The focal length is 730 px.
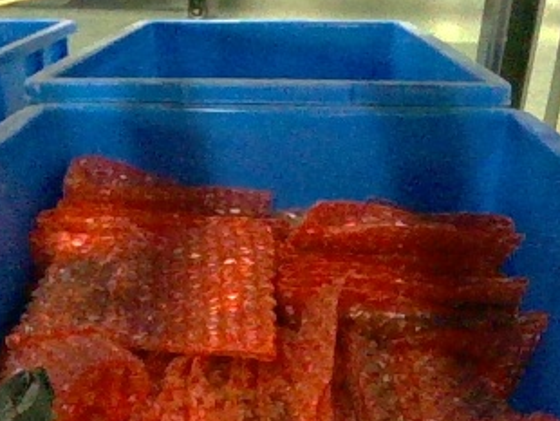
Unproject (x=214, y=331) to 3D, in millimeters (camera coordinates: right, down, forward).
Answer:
(-33, 61, 359)

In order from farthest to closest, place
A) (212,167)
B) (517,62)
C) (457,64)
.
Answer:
(517,62) > (457,64) > (212,167)

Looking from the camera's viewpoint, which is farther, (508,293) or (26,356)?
(508,293)

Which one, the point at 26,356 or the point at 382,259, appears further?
the point at 382,259

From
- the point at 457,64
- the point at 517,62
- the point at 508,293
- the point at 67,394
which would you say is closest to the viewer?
the point at 67,394

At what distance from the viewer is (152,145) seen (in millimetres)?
512

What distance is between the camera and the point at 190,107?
508 millimetres

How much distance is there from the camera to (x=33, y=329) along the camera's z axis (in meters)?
0.373

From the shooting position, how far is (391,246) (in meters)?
0.433

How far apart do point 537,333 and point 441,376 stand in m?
0.070

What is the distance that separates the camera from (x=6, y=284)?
409 mm

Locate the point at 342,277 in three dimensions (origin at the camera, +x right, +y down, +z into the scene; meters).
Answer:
(0.034, 0.037, 0.398)

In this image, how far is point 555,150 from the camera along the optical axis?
0.430 m

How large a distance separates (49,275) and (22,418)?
0.347m

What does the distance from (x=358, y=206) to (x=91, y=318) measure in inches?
6.59

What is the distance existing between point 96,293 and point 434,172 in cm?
26.1

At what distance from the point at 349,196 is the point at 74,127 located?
202 mm

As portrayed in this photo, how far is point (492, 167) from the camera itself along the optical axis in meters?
0.520

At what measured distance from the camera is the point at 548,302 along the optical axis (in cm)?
41.0

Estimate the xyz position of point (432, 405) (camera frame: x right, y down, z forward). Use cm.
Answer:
(7.6, 9.7, 35.7)

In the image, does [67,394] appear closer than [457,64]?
Yes

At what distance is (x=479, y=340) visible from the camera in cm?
41.1

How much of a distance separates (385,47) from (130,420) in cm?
73.8
